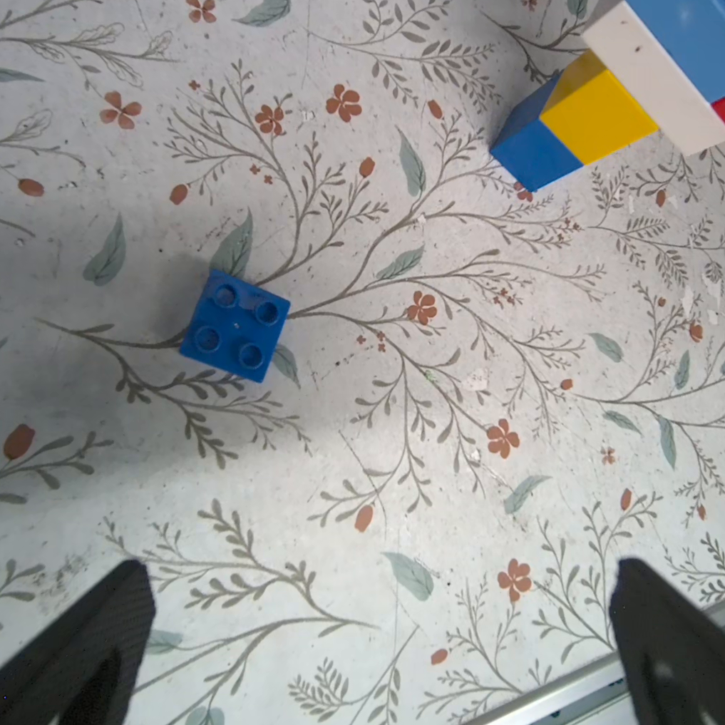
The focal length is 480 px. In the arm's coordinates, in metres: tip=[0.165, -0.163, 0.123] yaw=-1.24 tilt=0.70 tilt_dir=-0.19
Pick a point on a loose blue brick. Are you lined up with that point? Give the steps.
Loose blue brick: at (236, 325)
Spot straight below the gripper: (273, 476)
Offset right in the image ≈ -0.019 m
Offset up in the image ≈ 0.056 m
Image right, in the arm's axes = (cos(yaw), sin(yaw)) = (cos(-1.24), sin(-1.24)) = (0.325, -0.946)
Image up, in the arm's axes = (-sin(yaw), cos(yaw)) = (0.946, 0.325)
Move = offset right · image right + offset up · image up = -0.019 · (0.325, -0.946) + 0.056 · (0.946, 0.325) = (0.047, 0.036) m
Target = tip + move = (0.165, -0.163) + (0.047, 0.036) = (0.212, -0.127) m
Distance to move = √(0.047² + 0.036²) = 0.059 m
Lined up (within 0.02 m)? 0.059 ≥ 0.02, so no
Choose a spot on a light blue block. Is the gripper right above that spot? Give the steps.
Light blue block: at (680, 53)
Spot straight below the gripper: (273, 476)
Offset right in the image ≈ 0.112 m
Offset up in the image ≈ 0.137 m
Image right, in the arm's axes = (cos(yaw), sin(yaw)) = (cos(-1.24), sin(-1.24)) = (0.325, -0.946)
Image up, in the arm's axes = (-sin(yaw), cos(yaw)) = (0.946, 0.325)
Move = offset right · image right + offset up · image up = 0.112 · (0.325, -0.946) + 0.137 · (0.946, 0.325) = (0.166, -0.061) m
Target = tip + move = (0.165, -0.163) + (0.166, -0.061) = (0.331, -0.224) m
Distance to move = √(0.166² + (-0.061)²) = 0.177 m
Lined up (within 0.02 m)? 0.177 ≥ 0.02, so no
